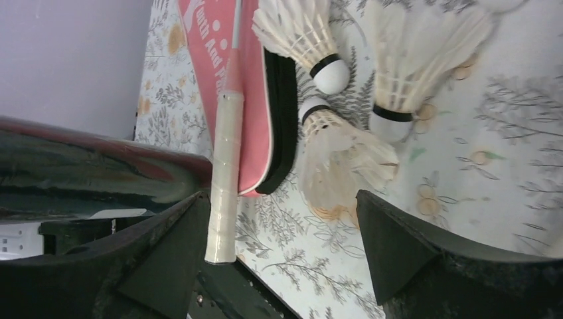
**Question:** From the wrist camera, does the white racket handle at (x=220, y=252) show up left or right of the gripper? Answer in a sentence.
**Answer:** To grasp the white racket handle at (x=220, y=252), the jaws have to slide left.

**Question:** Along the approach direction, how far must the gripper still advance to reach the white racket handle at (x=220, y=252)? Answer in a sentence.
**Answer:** Projected onto the approach axis, the distance from the fingertips to the white racket handle at (x=220, y=252) comes to 0.026 meters.

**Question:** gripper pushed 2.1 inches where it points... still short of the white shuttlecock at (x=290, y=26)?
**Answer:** yep

